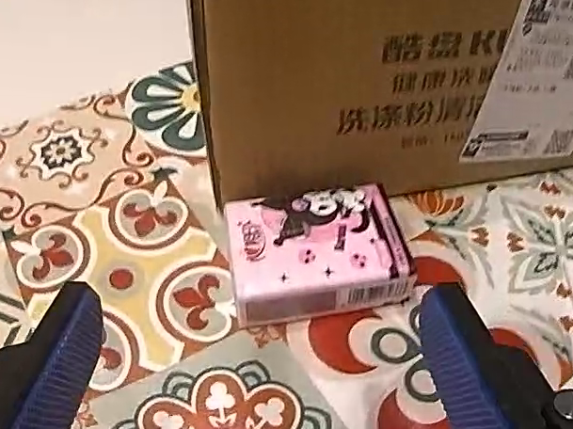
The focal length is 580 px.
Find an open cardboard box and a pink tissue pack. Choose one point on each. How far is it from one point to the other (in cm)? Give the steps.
Open cardboard box: pixel (417, 11), depth ≈ 20.4 cm
Pink tissue pack: pixel (320, 261), depth ≈ 22.0 cm
Gap across the image ≈ 10.0 cm
Depth gap = 22.0 - 20.4 = 1.6 cm
Straight-line distance = √(gap across the image² + depth gap²) = √(10.0² + 1.6²) = 10.1 cm
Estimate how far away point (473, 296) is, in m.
0.235
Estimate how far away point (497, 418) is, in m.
0.076
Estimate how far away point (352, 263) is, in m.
0.218
